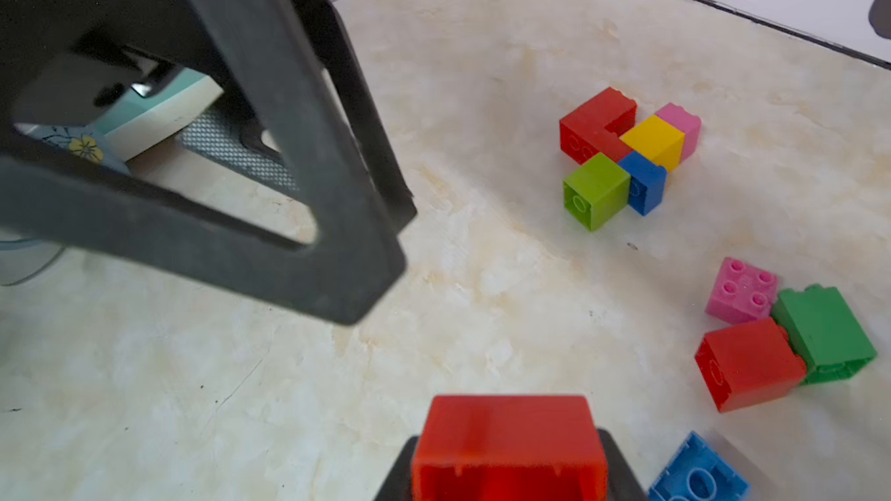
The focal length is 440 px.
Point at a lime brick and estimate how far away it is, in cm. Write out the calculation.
Position in the image: (594, 188)
Endpoints: (570, 213), (623, 168)
Apparent span = √((623 − 570)² + (213 − 168)²) = 70 px
Physical span ≈ 4.9 cm
Depth = focal length × physical span / apparent span = 440 × 4.9 / 70 = 30.8 cm
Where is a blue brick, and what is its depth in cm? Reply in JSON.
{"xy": [699, 490], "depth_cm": 21.4}
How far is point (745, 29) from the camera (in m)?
0.46
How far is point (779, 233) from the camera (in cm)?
31.2
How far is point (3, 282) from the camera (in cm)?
37.3
